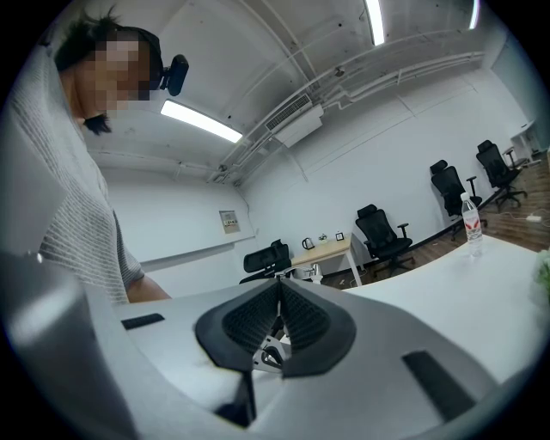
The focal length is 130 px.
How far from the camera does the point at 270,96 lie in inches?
73.17

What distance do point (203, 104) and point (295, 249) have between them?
10.613 ft

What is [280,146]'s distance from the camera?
2.785 meters

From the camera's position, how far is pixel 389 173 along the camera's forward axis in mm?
1751

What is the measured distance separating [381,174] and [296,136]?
5.665ft

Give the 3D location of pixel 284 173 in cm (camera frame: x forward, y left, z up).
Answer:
(287.0, -17.7, 94.4)

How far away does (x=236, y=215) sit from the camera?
3.201 meters

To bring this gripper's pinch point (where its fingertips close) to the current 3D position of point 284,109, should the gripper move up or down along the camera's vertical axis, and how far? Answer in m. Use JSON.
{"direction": "up", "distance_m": 1.760}

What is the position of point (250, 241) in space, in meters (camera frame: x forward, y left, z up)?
(3.245, 0.680, -0.676)

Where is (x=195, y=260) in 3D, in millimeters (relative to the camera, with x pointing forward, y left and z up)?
(2031, 1459, -827)

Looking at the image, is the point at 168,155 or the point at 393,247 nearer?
the point at 393,247

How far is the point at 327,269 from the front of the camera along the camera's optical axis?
2.444 m

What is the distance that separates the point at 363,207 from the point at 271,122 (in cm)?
216.8

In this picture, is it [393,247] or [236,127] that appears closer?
[393,247]

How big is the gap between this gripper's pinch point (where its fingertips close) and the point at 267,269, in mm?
990

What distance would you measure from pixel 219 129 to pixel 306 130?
159.0cm

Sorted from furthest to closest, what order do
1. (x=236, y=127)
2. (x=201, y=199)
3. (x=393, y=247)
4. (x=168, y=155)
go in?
(x=201, y=199) → (x=236, y=127) → (x=168, y=155) → (x=393, y=247)

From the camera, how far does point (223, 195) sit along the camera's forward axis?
3.124 metres

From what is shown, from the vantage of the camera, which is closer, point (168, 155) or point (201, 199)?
point (168, 155)

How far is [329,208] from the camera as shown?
2.384m

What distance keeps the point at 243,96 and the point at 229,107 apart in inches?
12.09

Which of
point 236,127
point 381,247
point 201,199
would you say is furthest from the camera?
point 201,199

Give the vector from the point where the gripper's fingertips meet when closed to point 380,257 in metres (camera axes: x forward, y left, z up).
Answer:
(1.238, -1.309, -0.488)

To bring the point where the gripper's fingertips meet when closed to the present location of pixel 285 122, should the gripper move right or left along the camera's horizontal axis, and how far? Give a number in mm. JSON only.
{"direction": "right", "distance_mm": 154}

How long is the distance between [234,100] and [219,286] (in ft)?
10.896

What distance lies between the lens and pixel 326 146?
91.53 inches

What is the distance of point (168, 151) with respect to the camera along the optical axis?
71.51 inches
